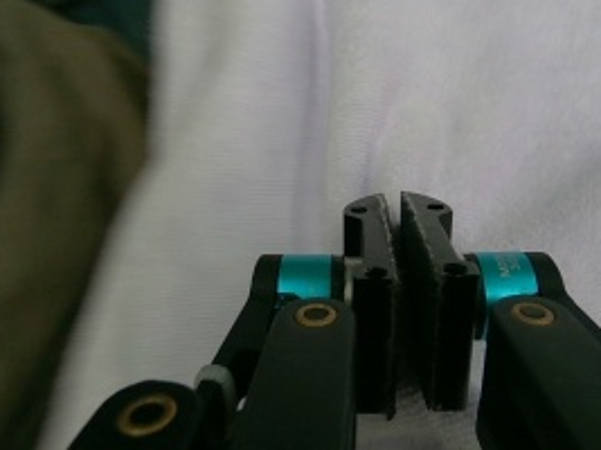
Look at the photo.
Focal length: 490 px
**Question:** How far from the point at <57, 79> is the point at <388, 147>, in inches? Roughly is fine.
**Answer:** around 7 in

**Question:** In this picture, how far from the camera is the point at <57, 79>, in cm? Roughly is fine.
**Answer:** around 24 cm

